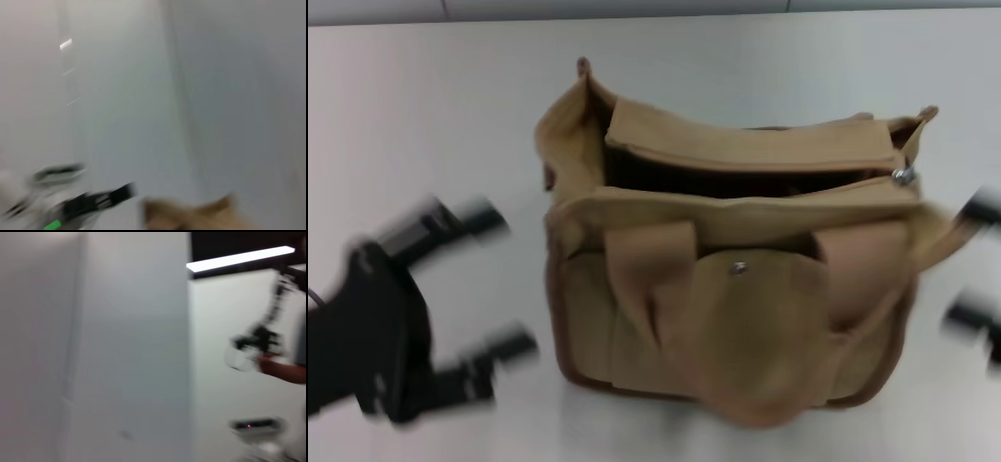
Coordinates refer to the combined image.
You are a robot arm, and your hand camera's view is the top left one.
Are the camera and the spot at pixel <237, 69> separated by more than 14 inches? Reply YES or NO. YES
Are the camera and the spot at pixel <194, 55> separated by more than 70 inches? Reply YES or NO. NO
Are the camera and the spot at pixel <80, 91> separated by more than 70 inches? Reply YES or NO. NO
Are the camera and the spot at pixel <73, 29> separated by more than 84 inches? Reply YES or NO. NO
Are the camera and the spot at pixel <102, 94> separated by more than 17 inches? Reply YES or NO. YES
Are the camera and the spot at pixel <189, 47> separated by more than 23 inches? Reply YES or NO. YES
